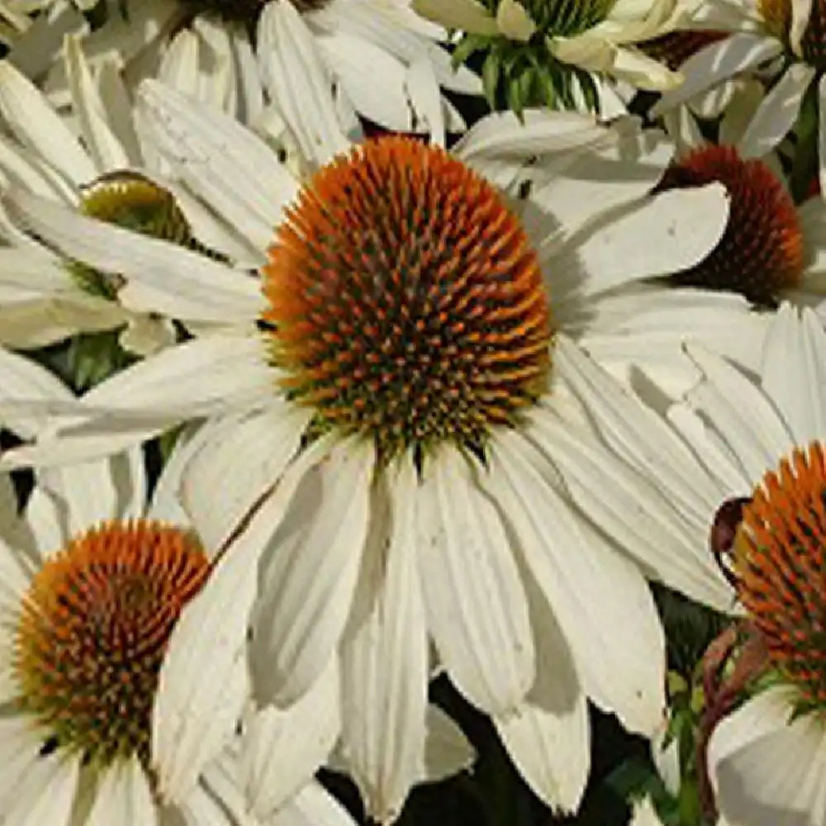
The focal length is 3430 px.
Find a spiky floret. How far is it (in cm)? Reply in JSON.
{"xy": [406, 301], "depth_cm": 39.5}
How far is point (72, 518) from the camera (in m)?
0.43
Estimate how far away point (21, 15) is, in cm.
47.2
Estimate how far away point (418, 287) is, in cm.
39.5
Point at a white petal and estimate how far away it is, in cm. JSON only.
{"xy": [388, 662], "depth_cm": 37.1}
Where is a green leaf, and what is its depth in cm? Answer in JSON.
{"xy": [491, 77], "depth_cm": 42.1}
